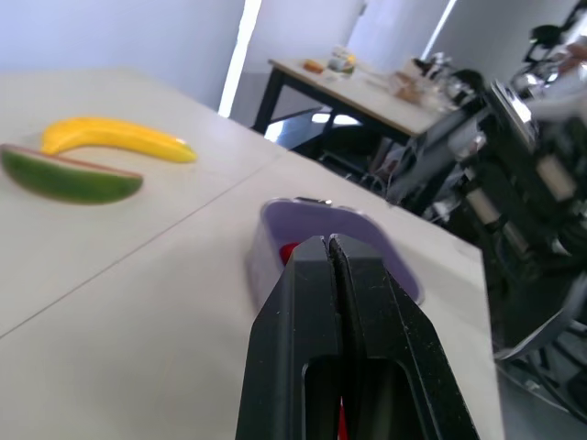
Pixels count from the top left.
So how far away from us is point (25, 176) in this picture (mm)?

354 mm.

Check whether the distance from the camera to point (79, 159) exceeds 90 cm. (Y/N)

N.

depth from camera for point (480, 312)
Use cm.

48.8 cm.

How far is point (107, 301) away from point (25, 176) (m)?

0.168 m.

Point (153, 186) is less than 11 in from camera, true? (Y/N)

N.

